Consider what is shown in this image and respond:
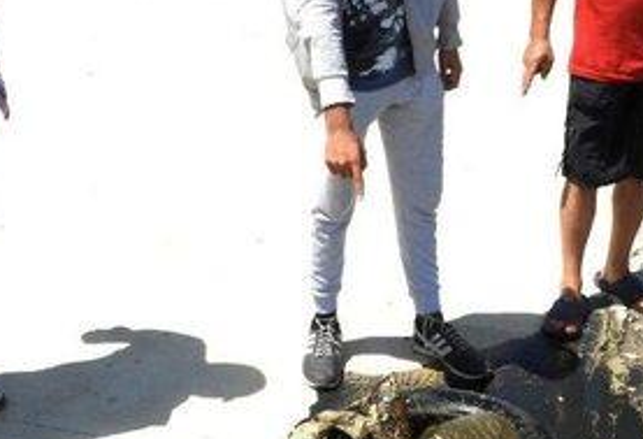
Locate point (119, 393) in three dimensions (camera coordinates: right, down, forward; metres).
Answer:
(-0.73, 0.64, 4.01)

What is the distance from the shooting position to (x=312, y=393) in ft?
13.0

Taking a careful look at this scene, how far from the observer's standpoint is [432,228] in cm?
402

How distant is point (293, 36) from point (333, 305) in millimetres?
1074

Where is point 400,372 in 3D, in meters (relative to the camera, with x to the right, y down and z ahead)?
(0.30, 0.58, 4.06)

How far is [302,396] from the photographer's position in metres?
3.95

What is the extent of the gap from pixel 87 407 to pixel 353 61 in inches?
61.7

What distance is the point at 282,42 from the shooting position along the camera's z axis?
30.1ft

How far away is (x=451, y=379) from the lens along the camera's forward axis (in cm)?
394

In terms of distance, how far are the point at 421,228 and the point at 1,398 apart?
1616mm

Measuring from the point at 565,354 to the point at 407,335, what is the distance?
2.13ft

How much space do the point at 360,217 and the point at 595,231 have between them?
1208mm

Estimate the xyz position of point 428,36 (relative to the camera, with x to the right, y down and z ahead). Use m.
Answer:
(0.37, -0.63, 3.66)

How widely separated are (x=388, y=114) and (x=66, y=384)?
1.57 m

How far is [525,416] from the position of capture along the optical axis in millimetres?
3245

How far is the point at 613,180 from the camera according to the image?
13.8 ft

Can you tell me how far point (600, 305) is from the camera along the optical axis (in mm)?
4528

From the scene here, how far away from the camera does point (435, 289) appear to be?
13.5 ft
